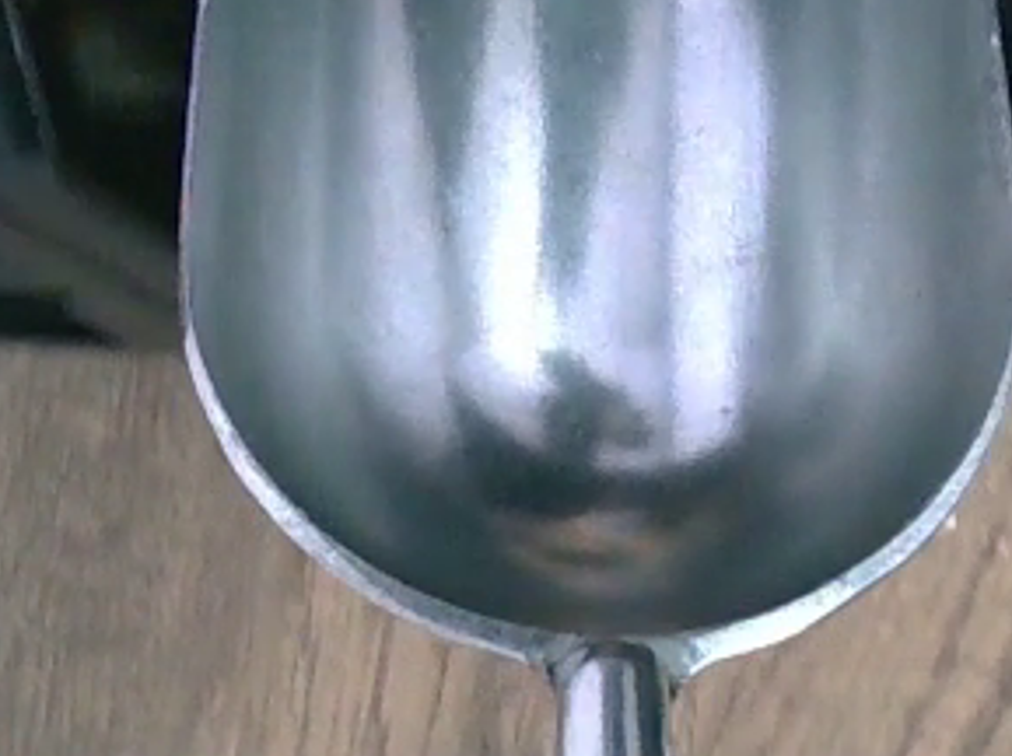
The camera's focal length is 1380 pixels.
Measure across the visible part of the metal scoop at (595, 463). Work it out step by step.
Actual span: about 4.8 cm
Opposite edges: (232, 463), (975, 463)
Span in pixels = 975 - 232 = 743 px
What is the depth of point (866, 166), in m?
0.102
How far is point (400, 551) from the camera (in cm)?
8.9
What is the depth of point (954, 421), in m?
0.091
